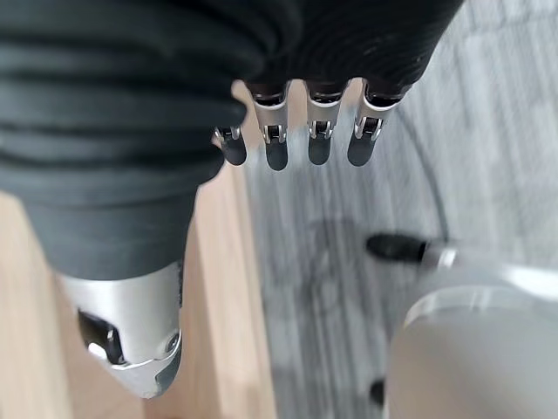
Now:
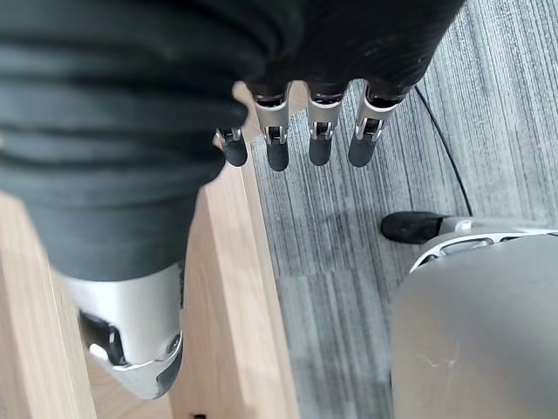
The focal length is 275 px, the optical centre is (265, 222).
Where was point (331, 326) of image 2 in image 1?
[314, 338]
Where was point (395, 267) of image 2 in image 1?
[379, 285]
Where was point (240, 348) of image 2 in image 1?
[221, 356]
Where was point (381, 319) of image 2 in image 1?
[362, 333]
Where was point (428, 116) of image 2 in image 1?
[419, 141]
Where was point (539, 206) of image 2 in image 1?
[516, 235]
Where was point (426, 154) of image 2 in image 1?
[415, 177]
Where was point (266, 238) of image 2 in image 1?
[255, 247]
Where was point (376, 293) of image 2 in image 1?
[359, 308]
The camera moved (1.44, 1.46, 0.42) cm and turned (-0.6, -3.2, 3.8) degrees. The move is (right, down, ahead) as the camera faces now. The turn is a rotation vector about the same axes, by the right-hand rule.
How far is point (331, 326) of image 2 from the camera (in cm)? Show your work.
Same point in image 1: (314, 338)
Lens distortion: small
Corrected for the turn = (314, 338) rotated by (0.6, 3.2, -3.8) degrees = (337, 332)
Shift in x = 337 − 331 = 6 px, too small to triangulate
Depth ≈ 64.6 cm
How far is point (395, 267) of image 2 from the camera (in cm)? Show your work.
Same point in image 1: (379, 285)
Lens distortion: small
Corrected for the turn = (379, 285) rotated by (0.6, 3.2, -3.8) degrees = (401, 275)
Shift in y = 275 − 267 = 8 px, too small to triangulate
Depth ≈ 58.6 cm
